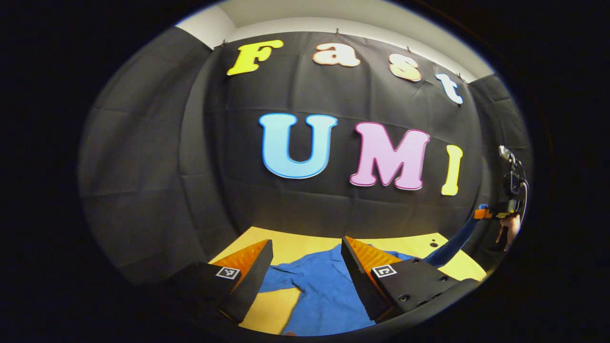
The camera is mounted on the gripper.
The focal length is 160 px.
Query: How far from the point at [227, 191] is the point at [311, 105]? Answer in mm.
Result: Around 650 mm.
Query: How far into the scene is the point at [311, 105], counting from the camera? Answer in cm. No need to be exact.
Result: Its depth is about 61 cm.
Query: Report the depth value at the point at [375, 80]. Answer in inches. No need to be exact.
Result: Looks like 22 in.
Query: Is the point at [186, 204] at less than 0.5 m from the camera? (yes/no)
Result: no
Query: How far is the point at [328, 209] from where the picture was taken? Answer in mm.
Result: It's roughly 689 mm from the lens.
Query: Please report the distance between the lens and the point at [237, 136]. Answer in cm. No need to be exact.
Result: Approximately 67 cm.
